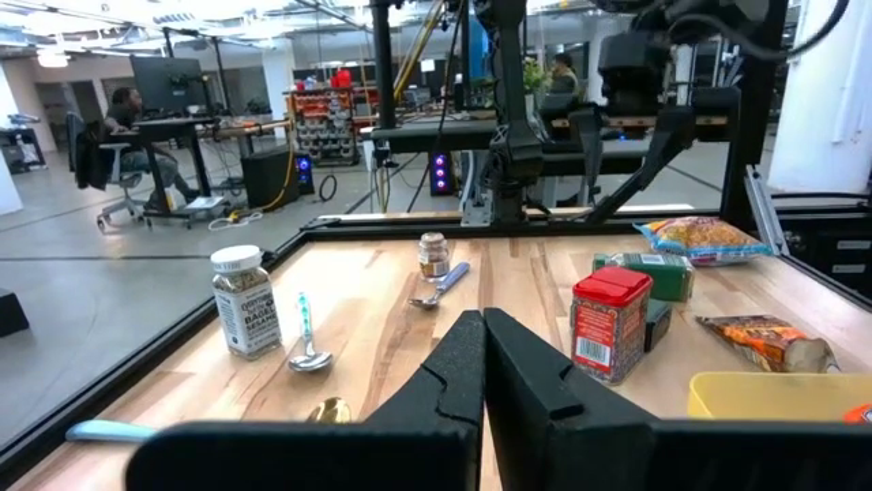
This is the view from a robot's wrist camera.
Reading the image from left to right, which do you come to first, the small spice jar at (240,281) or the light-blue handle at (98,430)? The light-blue handle.
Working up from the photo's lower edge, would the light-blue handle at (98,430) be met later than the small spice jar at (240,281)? No.
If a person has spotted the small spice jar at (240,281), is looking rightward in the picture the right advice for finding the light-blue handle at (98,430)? No.
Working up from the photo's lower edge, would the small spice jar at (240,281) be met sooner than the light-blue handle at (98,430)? No.
